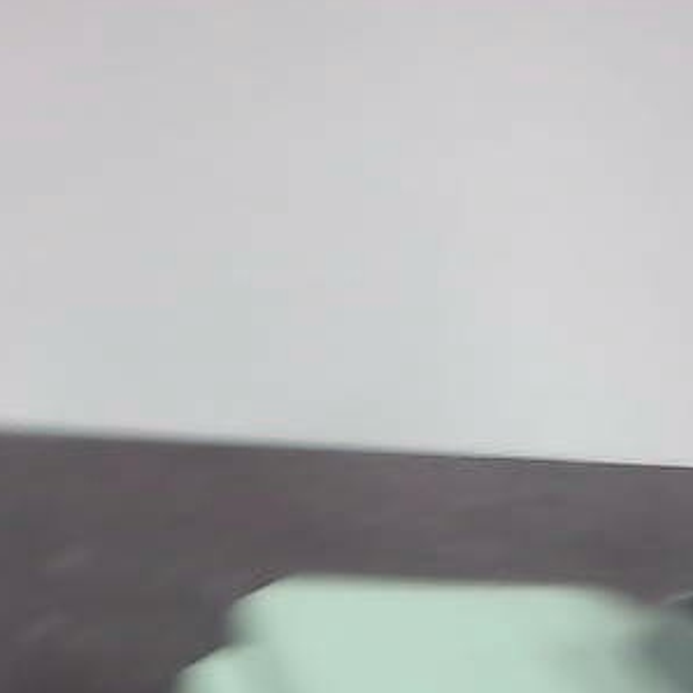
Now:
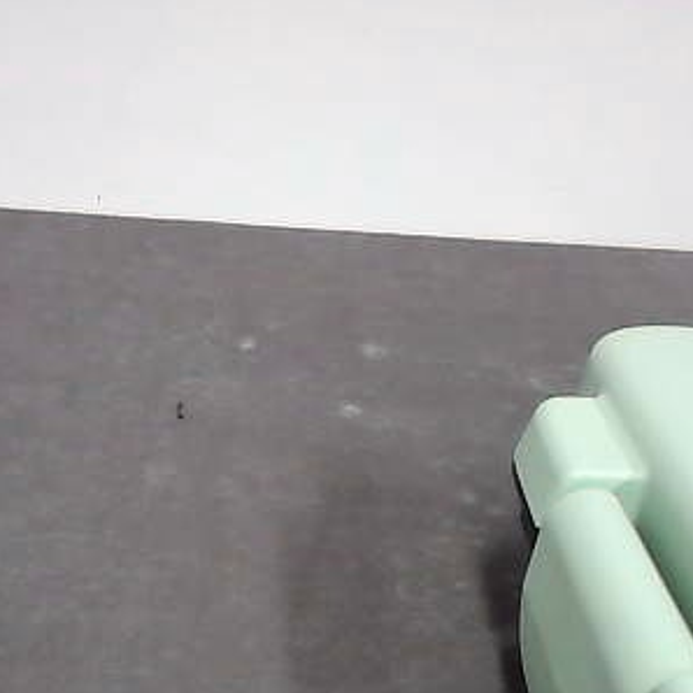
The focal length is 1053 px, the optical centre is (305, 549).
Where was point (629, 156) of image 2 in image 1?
[293, 372]
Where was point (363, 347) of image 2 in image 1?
[54, 561]
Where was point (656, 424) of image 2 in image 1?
[289, 682]
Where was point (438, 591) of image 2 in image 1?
out of view
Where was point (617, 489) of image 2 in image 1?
out of view
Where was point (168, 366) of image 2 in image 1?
out of view
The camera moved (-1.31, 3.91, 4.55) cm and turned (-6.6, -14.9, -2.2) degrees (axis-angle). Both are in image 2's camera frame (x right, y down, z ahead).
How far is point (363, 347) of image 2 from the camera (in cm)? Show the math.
In image 1: (54, 561)
Lens distortion: small
Without the rotation = (54, 561) rotated by (6.6, 14.9, 2.2) degrees = (334, 436)
Parallax in y = 436 - 347 = 89 px
Pixels from centre = 436 - 549 = -113 px
Depth = (focal length * move down - pixels from centre * move ahead) / parallax = (1053 * 3.91 - (-113) * 4.55) / 89 = (4117.23 - (-514.15)) / 89 = 4631.38 / 89 = 52.0 cm
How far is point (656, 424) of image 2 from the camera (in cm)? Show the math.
In image 1: (289, 682)
Lens distortion: small
Without the rotation = (289, 682) rotated by (6.6, 14.9, 2.2) degrees = (564, 566)
Parallax in y = 566 - 424 = 142 px
Pixels from centre = 566 - 549 = 17 px
Depth = (focal length * move down - pixels from centre * move ahead) / parallax = (1053 * 3.91 - 17 * 4.55) / 142 = (4117.23 - 77.35) / 142 = 4039.88 / 142 = 28.4 cm
